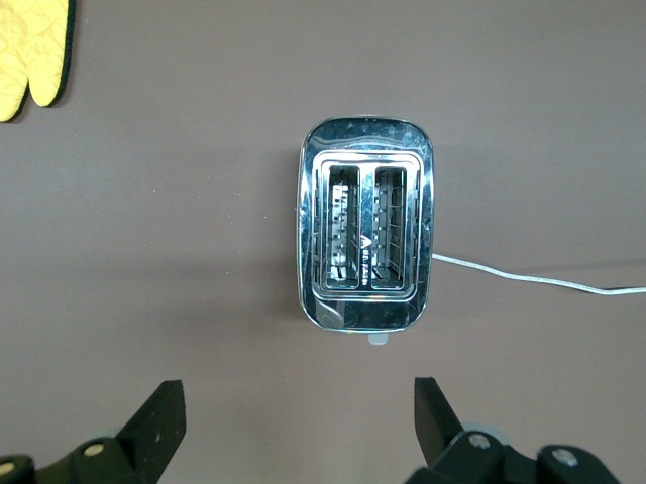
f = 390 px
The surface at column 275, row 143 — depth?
61.6 cm from the camera.
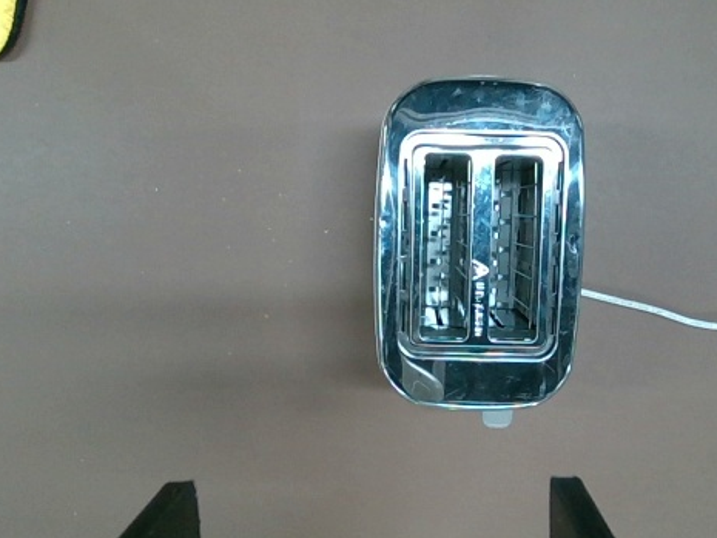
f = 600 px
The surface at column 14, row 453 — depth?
69.3 cm from the camera.
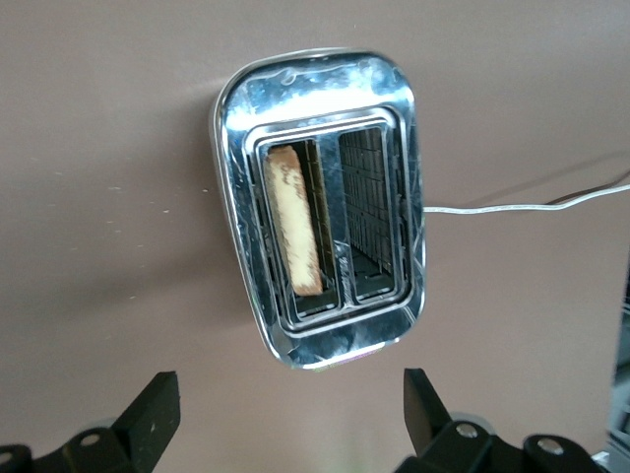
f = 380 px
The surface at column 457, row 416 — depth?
67.1 cm from the camera.
